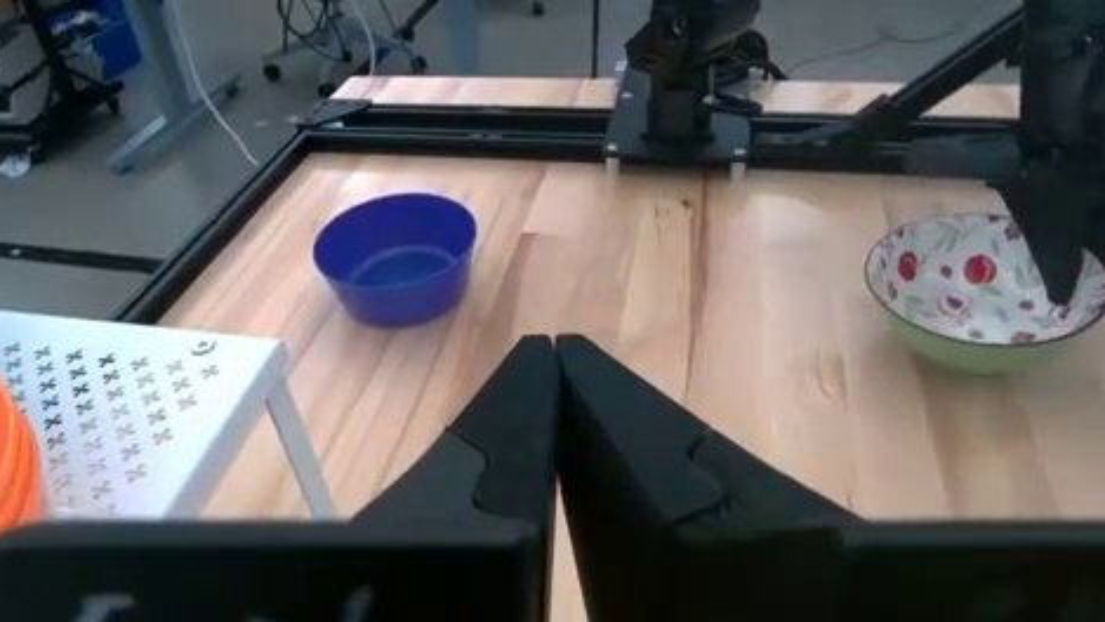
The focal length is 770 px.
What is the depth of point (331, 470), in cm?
44.9
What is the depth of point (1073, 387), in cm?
44.3
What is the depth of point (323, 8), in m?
3.028
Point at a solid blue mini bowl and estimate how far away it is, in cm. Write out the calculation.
Pixel: (396, 243)
Edge pixels: (316, 260), (470, 260)
Apparent span = 470 - 316 = 154 px
Real span: about 11.7 cm
Depth = focal length * real span / apparent span = 770 * 11.7 / 154 = 58.5 cm
